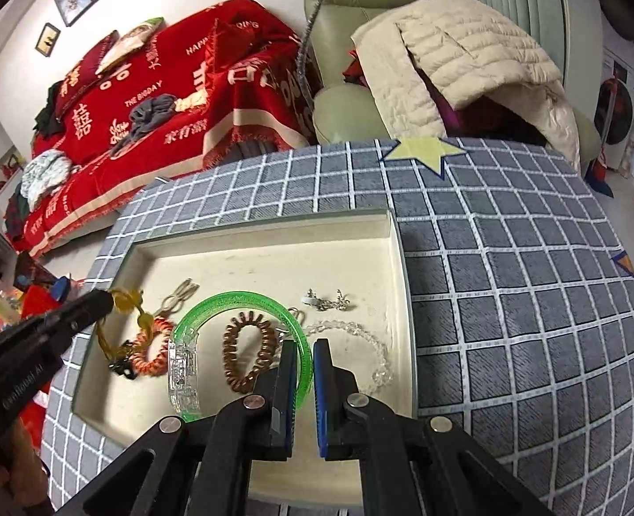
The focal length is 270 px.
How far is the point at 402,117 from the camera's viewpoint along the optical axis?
1.584 ft

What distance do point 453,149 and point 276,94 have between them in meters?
0.611

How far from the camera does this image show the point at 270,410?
0.072 m

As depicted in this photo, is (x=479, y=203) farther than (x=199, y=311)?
Yes

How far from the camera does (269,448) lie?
0.057 meters

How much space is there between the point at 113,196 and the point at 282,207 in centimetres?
119.2

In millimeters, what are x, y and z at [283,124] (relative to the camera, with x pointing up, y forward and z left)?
(414, 766, 98)

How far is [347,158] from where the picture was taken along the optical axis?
0.330 m

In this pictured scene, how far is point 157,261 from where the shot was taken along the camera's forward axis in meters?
0.284

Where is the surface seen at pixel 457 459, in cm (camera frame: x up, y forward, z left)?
(-4.7, 4.6, -3.5)

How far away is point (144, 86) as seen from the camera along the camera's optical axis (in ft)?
3.652

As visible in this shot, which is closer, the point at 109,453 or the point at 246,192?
the point at 109,453

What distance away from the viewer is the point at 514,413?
5.02 inches

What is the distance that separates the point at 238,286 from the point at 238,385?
0.092m

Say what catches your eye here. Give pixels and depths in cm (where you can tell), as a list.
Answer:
- shallow cream-lined tray (266, 261): 24.9 cm
- glossy green plastic bangle (239, 301)
- yellow cord bracelet (131, 306)
- orange coil band (155, 350)
- puffy cream jacket (465, 58)
- brown coil band (250, 354)

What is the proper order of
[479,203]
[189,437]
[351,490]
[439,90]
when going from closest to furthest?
[189,437] → [351,490] → [479,203] → [439,90]

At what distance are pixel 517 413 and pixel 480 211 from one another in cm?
19.2

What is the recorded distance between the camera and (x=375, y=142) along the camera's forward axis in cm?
34.1
